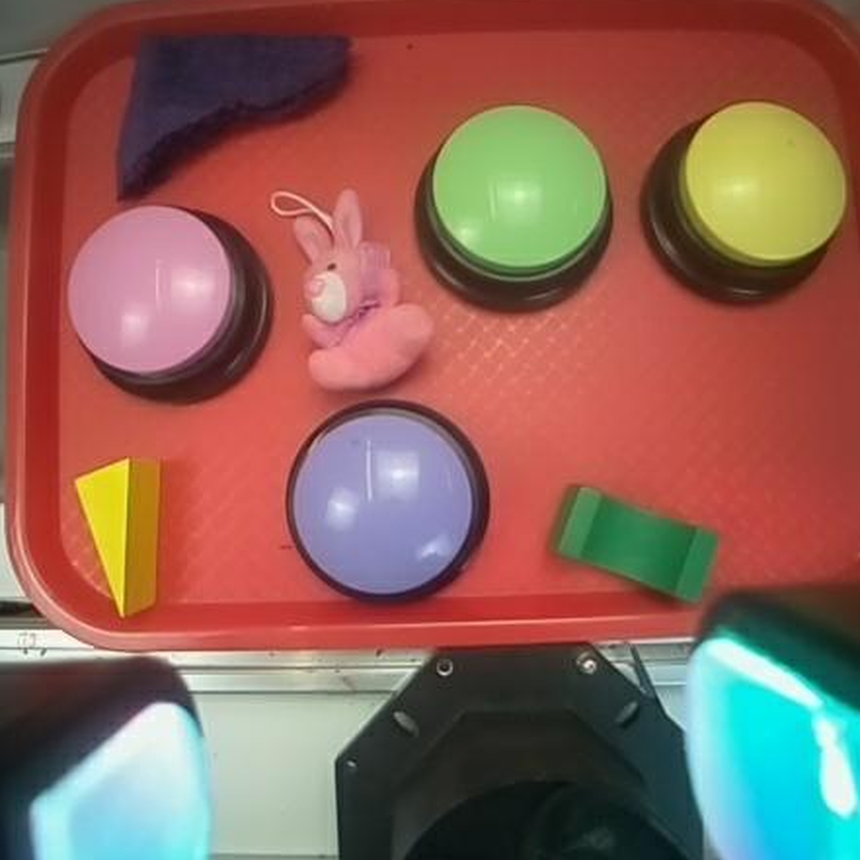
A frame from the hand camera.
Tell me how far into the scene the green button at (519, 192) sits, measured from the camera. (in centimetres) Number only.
25.4
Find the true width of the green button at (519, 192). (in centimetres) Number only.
6.9
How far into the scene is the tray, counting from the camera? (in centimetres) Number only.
28.9
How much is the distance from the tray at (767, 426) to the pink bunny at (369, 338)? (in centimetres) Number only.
18.2
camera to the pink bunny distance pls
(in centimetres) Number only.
25.6
